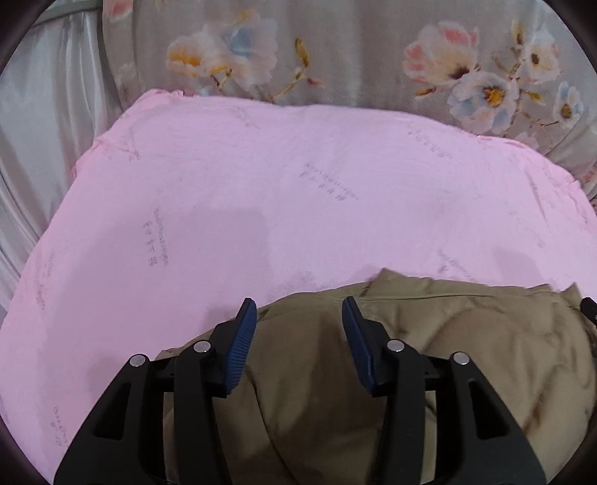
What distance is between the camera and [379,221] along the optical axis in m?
0.242

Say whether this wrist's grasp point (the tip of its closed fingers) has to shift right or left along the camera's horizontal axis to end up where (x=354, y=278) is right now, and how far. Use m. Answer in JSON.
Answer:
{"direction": "right", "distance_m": 0.049}

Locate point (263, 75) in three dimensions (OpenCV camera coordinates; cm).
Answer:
(-7.5, -36.2, 40.1)

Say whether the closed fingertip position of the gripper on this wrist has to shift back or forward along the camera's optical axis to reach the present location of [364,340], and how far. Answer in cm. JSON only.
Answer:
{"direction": "back", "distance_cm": 5.0}

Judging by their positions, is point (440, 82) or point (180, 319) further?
point (440, 82)

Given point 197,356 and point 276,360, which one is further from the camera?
point 276,360

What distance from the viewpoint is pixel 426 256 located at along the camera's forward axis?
0.688 feet

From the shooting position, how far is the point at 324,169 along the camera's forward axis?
0.304 metres

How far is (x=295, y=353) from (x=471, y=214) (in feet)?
0.934

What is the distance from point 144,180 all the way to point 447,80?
610mm

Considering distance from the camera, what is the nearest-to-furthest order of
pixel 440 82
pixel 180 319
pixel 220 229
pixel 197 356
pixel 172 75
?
pixel 197 356 → pixel 180 319 → pixel 220 229 → pixel 440 82 → pixel 172 75

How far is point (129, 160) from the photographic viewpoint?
11.01 inches

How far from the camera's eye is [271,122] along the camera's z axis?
0.377 m

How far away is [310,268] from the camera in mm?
199

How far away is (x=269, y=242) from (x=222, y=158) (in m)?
0.161

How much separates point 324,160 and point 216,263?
210 mm

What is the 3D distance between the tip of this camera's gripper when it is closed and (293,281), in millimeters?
60

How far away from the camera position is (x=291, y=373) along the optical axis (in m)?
0.120

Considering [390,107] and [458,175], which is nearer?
[458,175]

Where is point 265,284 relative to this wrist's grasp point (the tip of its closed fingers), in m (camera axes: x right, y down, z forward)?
(-0.027, 0.000, 0.056)

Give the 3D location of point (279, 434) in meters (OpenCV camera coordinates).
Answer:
(-0.011, 0.109, 0.096)

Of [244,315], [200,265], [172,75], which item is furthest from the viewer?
[172,75]

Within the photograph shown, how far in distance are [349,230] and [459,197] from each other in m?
0.189

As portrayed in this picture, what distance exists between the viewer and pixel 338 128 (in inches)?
14.71

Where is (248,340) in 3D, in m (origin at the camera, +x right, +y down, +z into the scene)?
(-0.023, 0.045, 0.097)

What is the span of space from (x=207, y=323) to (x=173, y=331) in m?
0.030

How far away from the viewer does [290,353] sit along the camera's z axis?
0.423 ft
